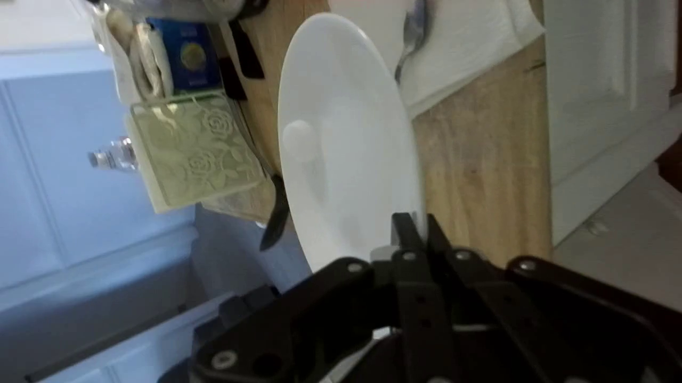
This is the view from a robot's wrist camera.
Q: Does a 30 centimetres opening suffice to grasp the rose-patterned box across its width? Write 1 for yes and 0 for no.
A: 1
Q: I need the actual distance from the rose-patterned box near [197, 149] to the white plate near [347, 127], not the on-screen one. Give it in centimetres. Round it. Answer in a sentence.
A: I get 44 centimetres.
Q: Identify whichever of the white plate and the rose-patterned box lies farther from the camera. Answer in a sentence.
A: The rose-patterned box is further.
